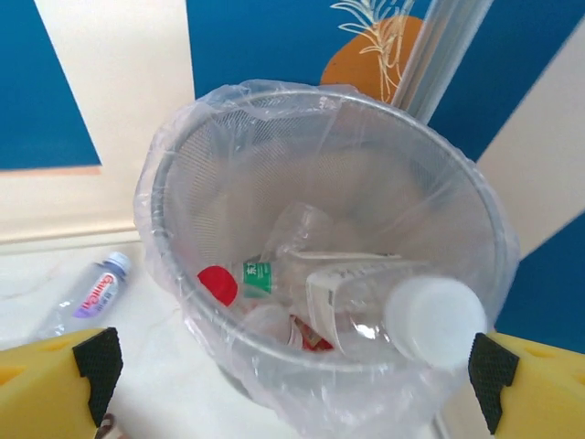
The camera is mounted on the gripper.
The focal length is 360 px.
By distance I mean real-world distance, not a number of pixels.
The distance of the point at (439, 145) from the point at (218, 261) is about 26.9 cm.
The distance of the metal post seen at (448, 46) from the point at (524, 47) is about 8.8 cm.
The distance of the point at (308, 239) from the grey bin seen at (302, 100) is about 15.5 cm.
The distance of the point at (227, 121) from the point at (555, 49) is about 27.9 cm.
